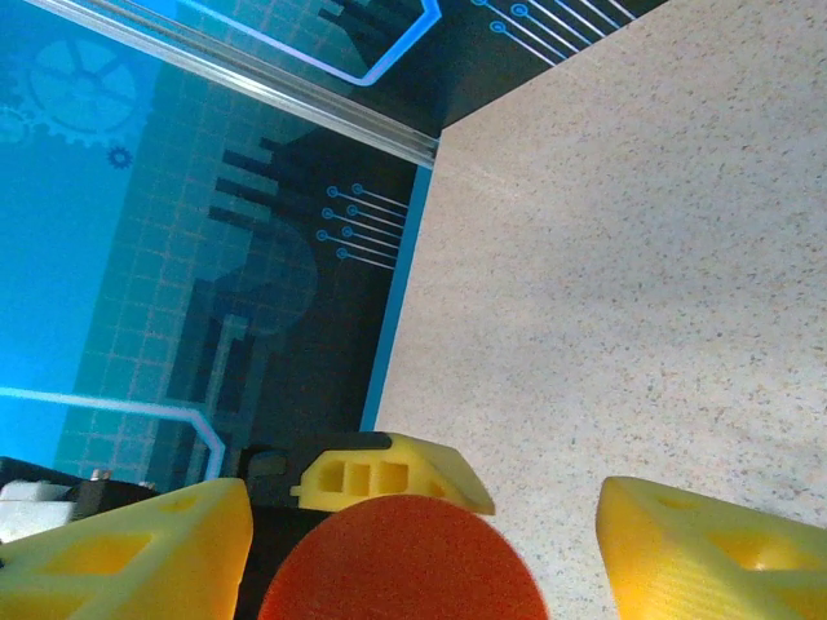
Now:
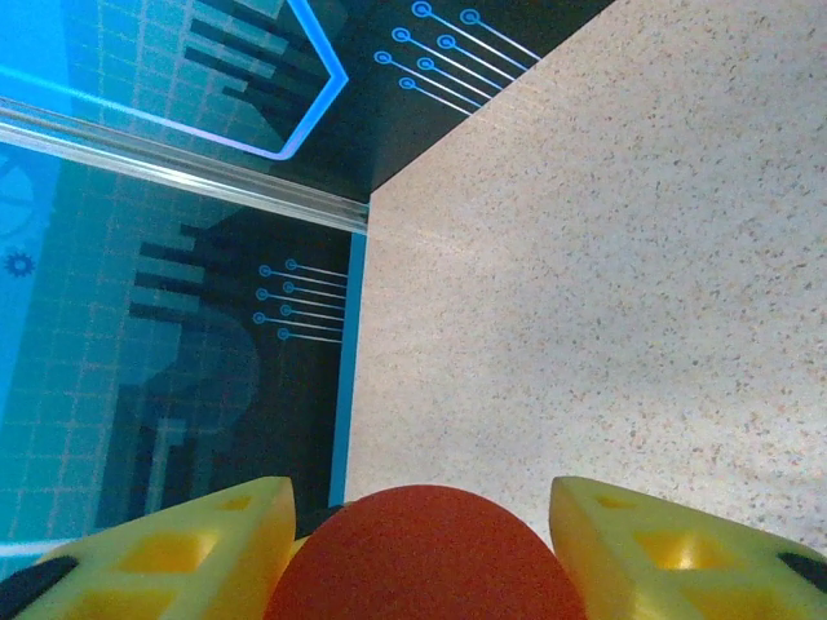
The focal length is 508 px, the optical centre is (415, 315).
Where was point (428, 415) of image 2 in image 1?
[467, 346]
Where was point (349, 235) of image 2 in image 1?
[415, 168]
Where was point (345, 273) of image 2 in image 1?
[406, 203]
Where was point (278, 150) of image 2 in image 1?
[361, 76]
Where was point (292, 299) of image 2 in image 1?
[354, 221]
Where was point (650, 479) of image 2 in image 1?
[657, 428]
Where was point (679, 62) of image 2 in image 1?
[771, 46]
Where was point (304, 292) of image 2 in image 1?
[365, 217]
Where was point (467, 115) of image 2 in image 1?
[550, 66]
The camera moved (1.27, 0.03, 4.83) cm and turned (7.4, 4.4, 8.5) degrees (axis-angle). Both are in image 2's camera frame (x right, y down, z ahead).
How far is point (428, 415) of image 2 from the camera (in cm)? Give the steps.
Same point in image 1: (467, 346)
Lens distortion: small
Corrected for the turn = (467, 346) rotated by (-7.4, -4.4, -8.5) degrees = (437, 407)
Disparity in x = 437 - 428 = 9 px, too small to triangulate
Estimated depth ≈ 55.3 cm
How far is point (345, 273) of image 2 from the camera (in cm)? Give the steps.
Same point in image 1: (406, 203)
Lens distortion: small
Corrected for the turn = (406, 203) rotated by (-7.4, -4.4, -8.5) degrees = (356, 275)
Disparity in x = 356 - 345 = 11 px
Pixels from centre = 356 - 415 = -59 px
Depth = (focal length · move right - pixels from centre · move ahead) / disparity = (508 · 1.27 - (-59) · 4.83) / 11 = (645.16 - (-284.97)) / 11 = 930.13 / 11 = 84.6 cm
